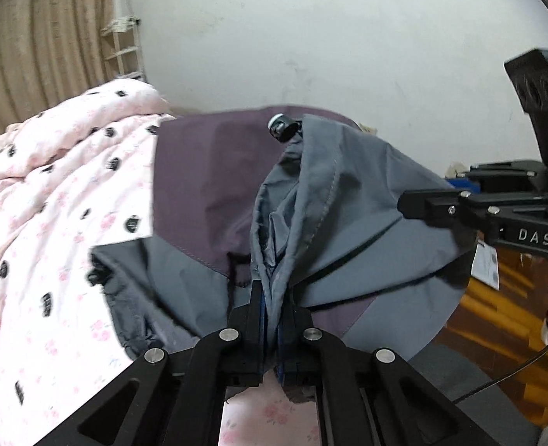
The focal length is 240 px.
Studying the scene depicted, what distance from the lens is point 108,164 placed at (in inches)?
14.60

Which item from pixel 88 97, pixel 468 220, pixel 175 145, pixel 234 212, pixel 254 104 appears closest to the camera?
pixel 468 220

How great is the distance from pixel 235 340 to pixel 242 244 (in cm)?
8.8

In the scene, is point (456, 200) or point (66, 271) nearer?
point (456, 200)

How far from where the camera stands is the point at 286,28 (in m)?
0.815

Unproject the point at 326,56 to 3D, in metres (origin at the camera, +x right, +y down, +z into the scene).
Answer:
(0.235, -0.719, 0.834)

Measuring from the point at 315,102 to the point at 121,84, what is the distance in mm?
849

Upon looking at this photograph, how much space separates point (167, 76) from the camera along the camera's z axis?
1383 mm

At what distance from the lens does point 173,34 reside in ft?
3.594

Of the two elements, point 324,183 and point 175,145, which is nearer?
point 324,183

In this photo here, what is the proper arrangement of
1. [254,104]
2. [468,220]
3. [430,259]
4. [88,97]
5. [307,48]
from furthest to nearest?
1. [254,104]
2. [307,48]
3. [88,97]
4. [430,259]
5. [468,220]

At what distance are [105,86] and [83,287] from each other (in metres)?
0.575

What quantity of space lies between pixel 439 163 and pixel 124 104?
116.7 cm

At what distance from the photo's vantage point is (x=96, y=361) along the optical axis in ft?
0.530

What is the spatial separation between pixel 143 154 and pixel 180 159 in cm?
27.3

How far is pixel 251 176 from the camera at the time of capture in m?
0.189

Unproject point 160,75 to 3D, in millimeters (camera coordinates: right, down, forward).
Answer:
(-848, -1129, 1405)

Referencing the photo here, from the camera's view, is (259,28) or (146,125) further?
(259,28)

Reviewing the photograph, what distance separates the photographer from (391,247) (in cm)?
14.6

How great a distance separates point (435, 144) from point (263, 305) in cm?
106.4

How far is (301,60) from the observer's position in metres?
0.906

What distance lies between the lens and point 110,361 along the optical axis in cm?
16.4

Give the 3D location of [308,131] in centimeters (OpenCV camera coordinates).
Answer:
(2.3, -6.1, 14.9)
